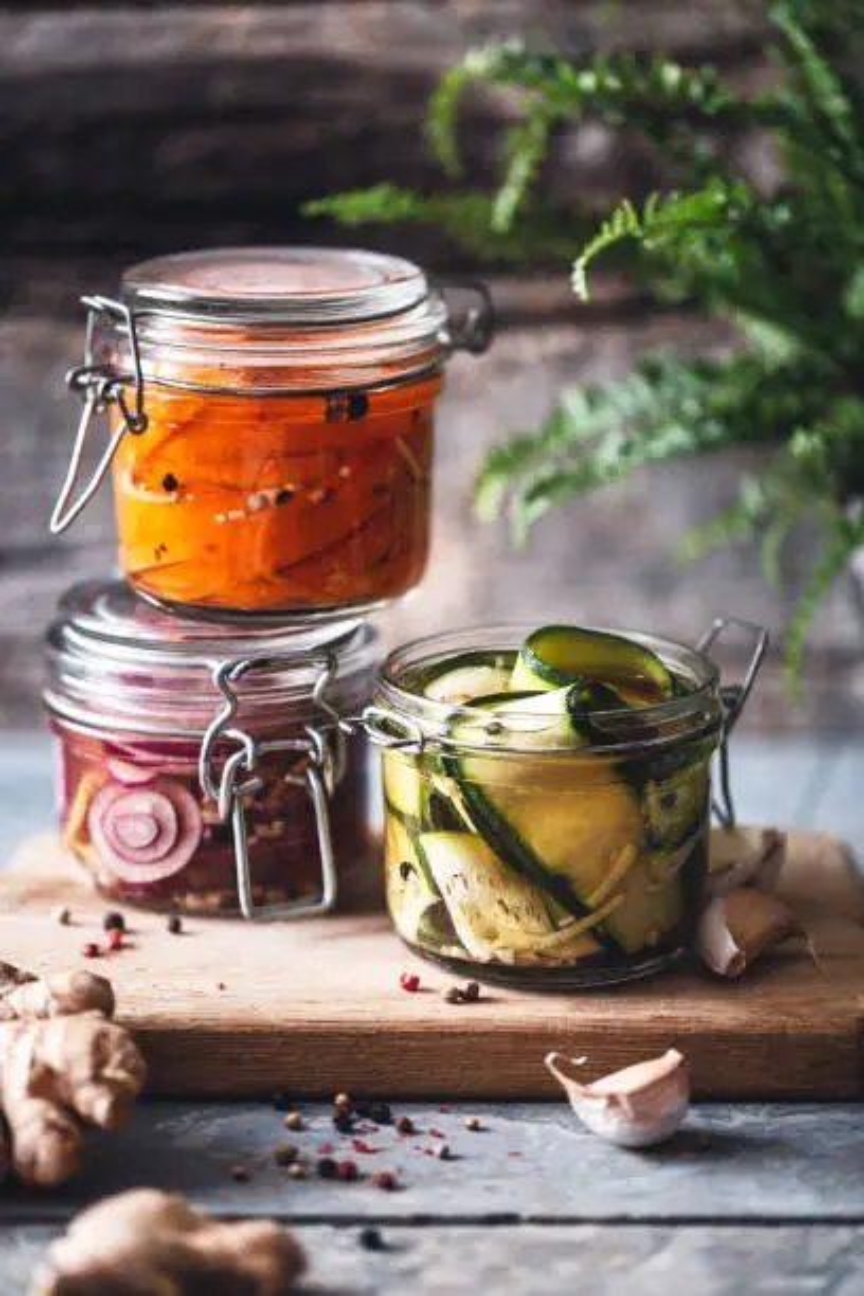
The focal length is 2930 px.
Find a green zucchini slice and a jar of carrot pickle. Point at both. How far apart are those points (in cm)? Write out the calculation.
Green zucchini slice: pixel (591, 663), depth ≈ 80.4 cm
Jar of carrot pickle: pixel (267, 426), depth ≈ 80.4 cm
Offset in the image plane ≈ 11.0 cm
Depth offset = 80.4 − 80.4 = 0.0 cm
Straight-line distance = √(offset in the image plane² + depth offset²) = √(11.0² + 0.0²) = 11.0 cm
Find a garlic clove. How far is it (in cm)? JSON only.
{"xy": [632, 1100], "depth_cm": 75.0}
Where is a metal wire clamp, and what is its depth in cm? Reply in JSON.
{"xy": [246, 780], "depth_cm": 83.4}
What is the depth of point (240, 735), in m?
0.819
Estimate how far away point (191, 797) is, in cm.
83.7
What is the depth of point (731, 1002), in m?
0.797
